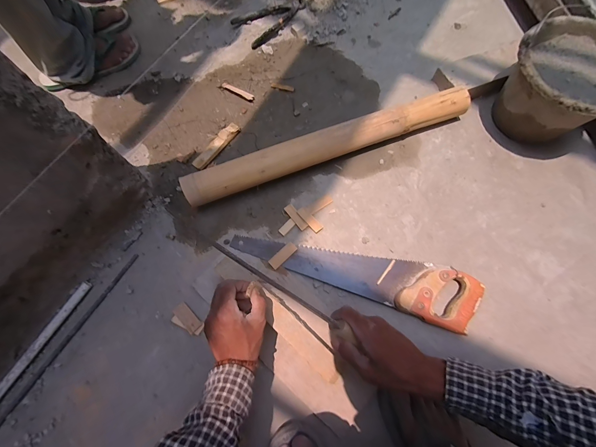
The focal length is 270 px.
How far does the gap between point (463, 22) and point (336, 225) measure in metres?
0.726

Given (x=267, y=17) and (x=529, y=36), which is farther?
(x=267, y=17)

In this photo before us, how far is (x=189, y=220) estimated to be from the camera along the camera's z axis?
600 mm

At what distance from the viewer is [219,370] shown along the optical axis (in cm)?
35.9

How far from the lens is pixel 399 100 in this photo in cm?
69.9

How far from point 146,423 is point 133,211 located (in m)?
0.395

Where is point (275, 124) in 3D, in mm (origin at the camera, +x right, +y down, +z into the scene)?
(-58, -250, 683)

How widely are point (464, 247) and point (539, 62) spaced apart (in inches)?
16.06

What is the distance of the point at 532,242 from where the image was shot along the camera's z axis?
57.6 centimetres

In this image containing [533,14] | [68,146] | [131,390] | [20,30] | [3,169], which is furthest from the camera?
[533,14]

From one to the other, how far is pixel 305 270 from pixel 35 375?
0.527m

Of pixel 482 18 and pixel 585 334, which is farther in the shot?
pixel 482 18

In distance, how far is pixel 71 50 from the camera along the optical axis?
2.198ft

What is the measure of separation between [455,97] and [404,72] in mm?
175

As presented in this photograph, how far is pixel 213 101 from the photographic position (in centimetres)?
70.5

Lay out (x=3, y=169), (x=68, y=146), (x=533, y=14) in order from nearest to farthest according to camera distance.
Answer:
(x=3, y=169)
(x=68, y=146)
(x=533, y=14)

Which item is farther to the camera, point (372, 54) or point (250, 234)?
point (372, 54)

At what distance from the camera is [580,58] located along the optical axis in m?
0.564

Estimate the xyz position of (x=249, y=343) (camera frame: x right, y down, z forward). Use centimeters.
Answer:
(-6.7, 16.5, 37.6)

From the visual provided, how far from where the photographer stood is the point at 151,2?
0.847 meters

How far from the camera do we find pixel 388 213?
0.604 m

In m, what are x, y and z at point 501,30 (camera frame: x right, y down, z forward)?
(0.573, -0.545, 0.766)

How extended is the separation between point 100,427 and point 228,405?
12.84 inches
